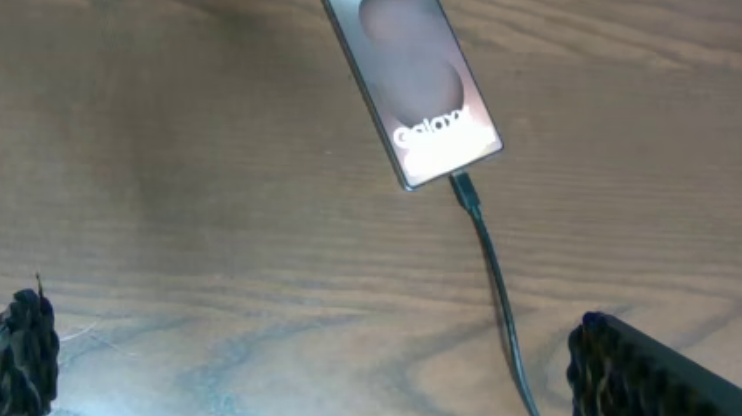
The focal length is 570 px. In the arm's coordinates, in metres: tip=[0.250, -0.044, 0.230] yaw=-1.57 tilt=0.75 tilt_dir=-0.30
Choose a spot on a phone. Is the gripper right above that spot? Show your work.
Phone: at (434, 124)
Where the gripper would land: (209, 307)
Error right in the image ≈ 0.137 m
Error up in the image ≈ 0.115 m
Image right, in the arm's axes = (cos(yaw), sin(yaw)) = (cos(-1.57), sin(-1.57)) = (0.001, -1.000)
Image up, in the arm's axes = (-sin(yaw), cos(yaw)) = (1.000, 0.001)
Move = error right * image right + error up * image up = 0.137 * (0.001, -1.000) + 0.115 * (1.000, 0.001) = (0.115, -0.137) m
Goal = tip + move = (0.250, -0.044) + (0.115, -0.137) = (0.365, -0.181) m
Distance to move = sqrt(0.115^2 + (-0.137)^2) = 0.179 m
Lined up (within 0.02 m)? 0.179 >= 0.02, so no
